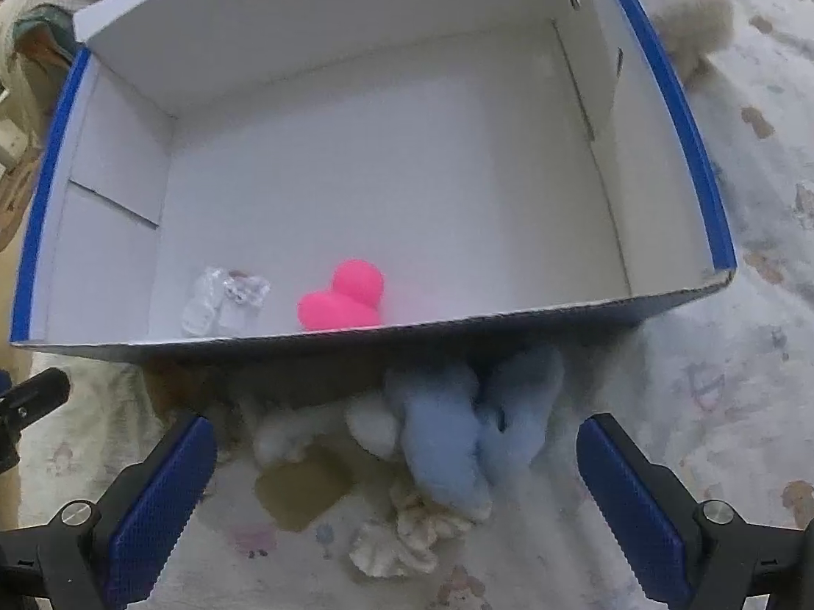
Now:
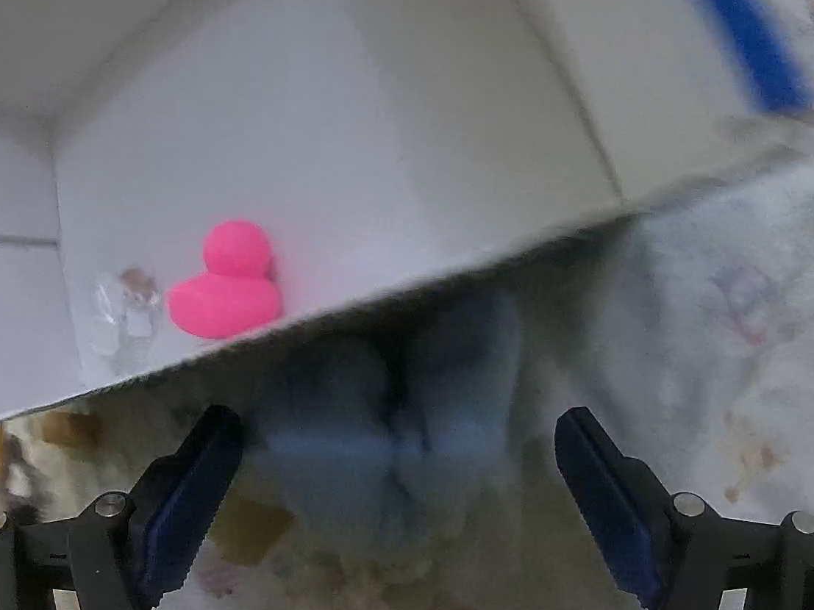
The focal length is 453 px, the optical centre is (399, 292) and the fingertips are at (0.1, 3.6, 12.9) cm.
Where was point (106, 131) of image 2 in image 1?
[236, 151]
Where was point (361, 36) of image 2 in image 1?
[480, 150]
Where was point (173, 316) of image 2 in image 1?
[301, 315]
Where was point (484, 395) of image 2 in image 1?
[539, 410]
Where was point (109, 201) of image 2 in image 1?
[227, 209]
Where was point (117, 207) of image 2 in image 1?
[234, 217]
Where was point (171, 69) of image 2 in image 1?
[311, 123]
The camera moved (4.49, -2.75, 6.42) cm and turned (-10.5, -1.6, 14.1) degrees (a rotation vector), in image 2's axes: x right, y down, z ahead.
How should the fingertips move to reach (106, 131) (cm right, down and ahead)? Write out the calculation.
Match in image 1: (236, 151)
Lens distortion: too large to triangulate
Estimated depth: about 23.5 cm
Right of the camera: about -19.0 cm
Down from the camera: about -10.4 cm
From the fingertips = (right, down, depth) - fingertips = (-19.0, -10.4, 23.5) - (0.1, 3.6, 12.9) = (-19.1, -14.0, 10.6) cm
Between the fingers? no
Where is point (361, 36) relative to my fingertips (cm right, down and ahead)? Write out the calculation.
Match in image 1: (480, 150)
Lens distortion: too large to triangulate
Estimated depth: about 17.7 cm
Right of the camera: about -1.7 cm
Down from the camera: about -11.3 cm
From the fingertips = (right, down, depth) - fingertips = (-1.7, -11.3, 17.7) - (0.1, 3.6, 12.9) = (-1.8, -14.9, 4.8) cm
Between the fingers? no
